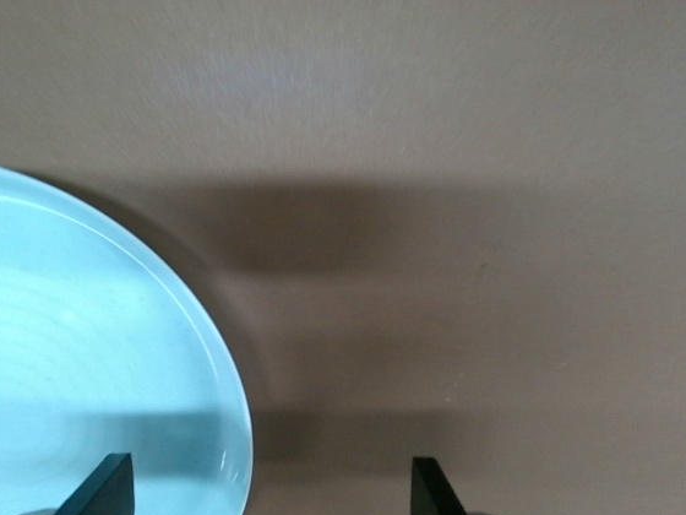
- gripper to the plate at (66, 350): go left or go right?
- It's left for the plate.
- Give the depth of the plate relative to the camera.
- 16.3 cm.
